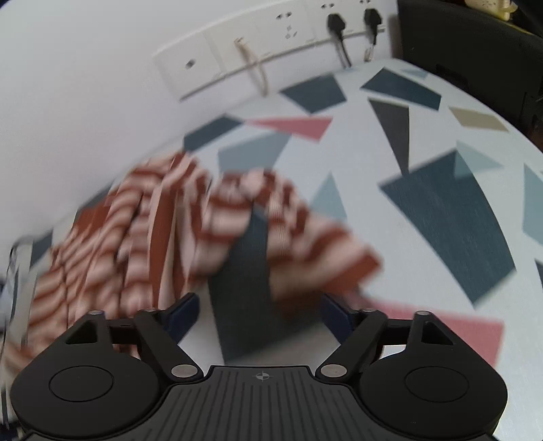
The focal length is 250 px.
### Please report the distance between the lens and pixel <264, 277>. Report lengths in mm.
213 millimeters or so.

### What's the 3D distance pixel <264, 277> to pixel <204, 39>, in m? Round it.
0.36 meters

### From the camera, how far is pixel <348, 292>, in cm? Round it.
Its depth is about 18 centimeters.

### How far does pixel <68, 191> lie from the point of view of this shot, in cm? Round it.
Somewhere near 41 centimeters.

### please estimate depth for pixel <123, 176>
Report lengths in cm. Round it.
Somewhere near 42 centimeters.

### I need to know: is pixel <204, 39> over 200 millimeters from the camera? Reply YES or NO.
YES.

